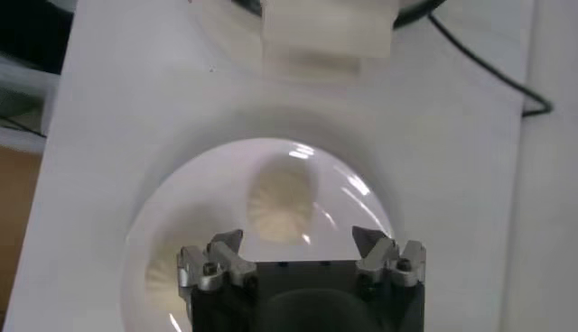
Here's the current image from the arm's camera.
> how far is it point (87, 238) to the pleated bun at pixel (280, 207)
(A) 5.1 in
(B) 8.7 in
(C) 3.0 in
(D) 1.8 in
(B)
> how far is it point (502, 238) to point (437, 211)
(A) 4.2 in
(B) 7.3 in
(A)
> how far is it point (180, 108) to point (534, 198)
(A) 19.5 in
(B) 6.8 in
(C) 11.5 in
(A)
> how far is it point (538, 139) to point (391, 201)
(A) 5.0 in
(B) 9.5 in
(B)
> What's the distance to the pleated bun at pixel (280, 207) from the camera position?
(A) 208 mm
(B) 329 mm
(B)
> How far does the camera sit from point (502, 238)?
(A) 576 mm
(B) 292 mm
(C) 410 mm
(C)
